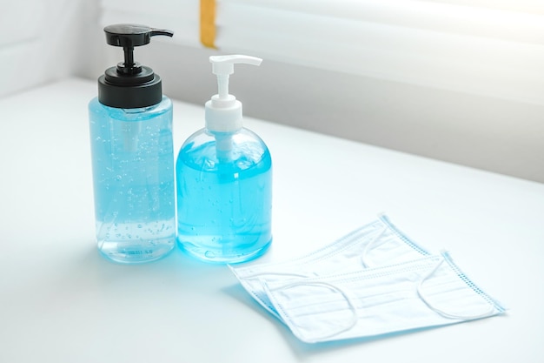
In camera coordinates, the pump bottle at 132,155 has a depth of 90 centimetres.
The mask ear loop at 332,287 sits 89 centimetres from the camera.
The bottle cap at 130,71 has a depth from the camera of 88 centimetres.
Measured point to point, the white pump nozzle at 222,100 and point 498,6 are 37 centimetres apart.
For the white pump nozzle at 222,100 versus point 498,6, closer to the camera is the white pump nozzle at 222,100.
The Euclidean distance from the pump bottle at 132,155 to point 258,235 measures 13 centimetres.
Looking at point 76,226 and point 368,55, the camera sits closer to point 76,226.
